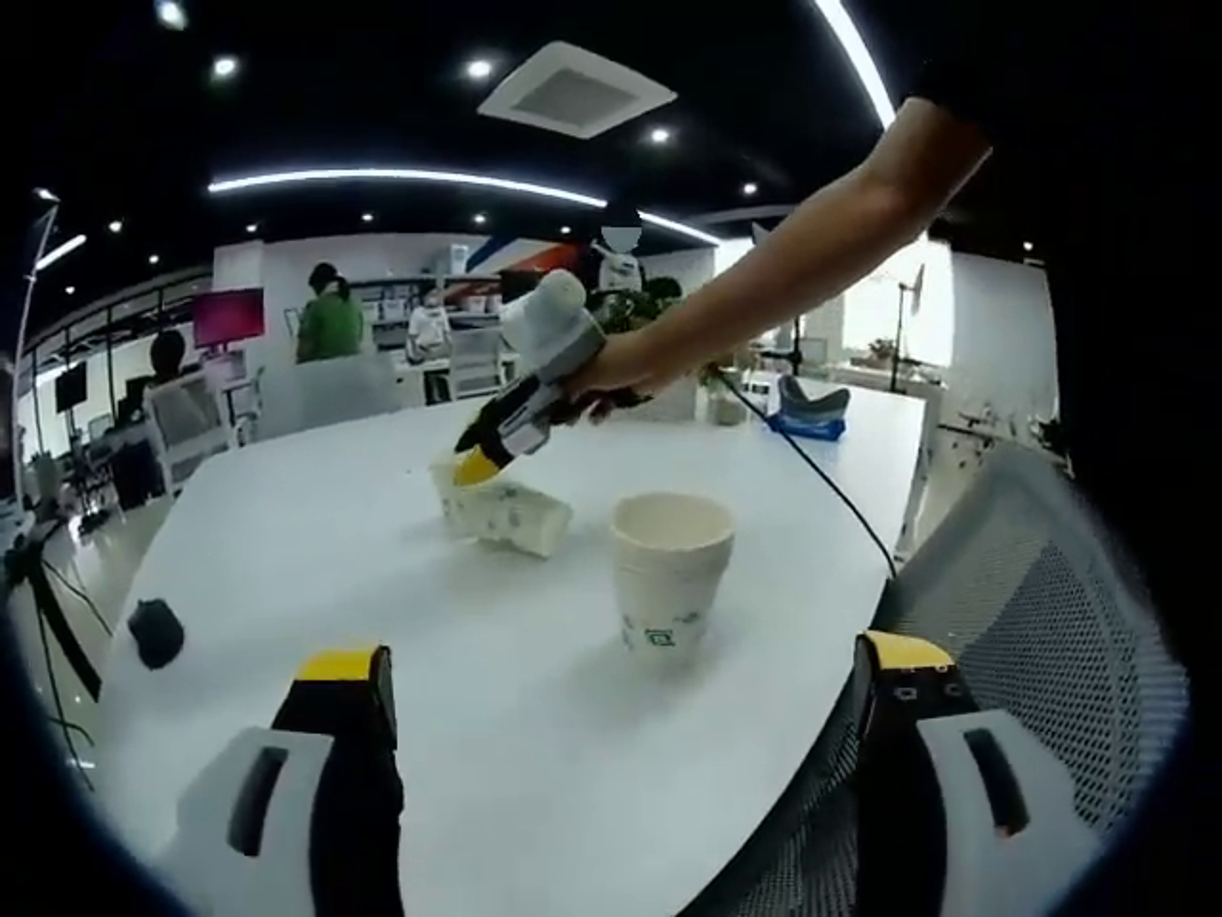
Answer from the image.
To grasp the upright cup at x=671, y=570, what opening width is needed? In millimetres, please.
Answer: 57 millimetres wide.
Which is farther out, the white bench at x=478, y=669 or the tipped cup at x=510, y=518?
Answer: It's the tipped cup.
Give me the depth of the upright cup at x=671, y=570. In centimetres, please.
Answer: About 19.8 centimetres.
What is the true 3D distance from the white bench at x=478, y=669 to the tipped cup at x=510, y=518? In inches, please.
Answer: Around 5.9 inches, point to point.
